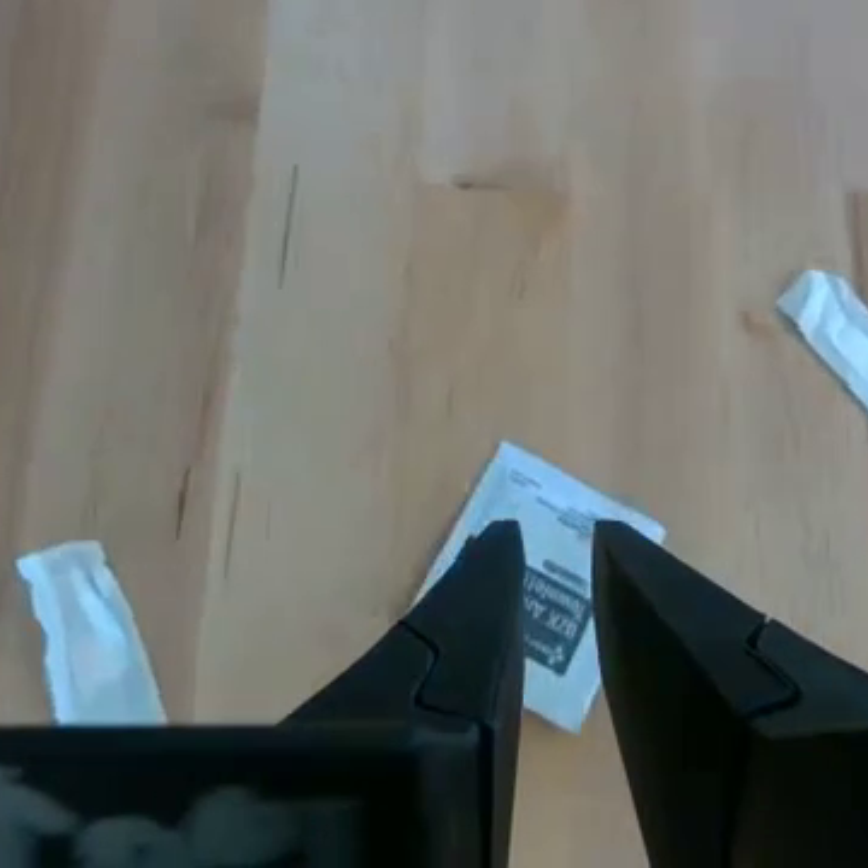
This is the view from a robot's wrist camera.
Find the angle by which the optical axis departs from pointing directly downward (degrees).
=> Around 14 deg
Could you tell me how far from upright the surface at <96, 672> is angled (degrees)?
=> Around 89 deg
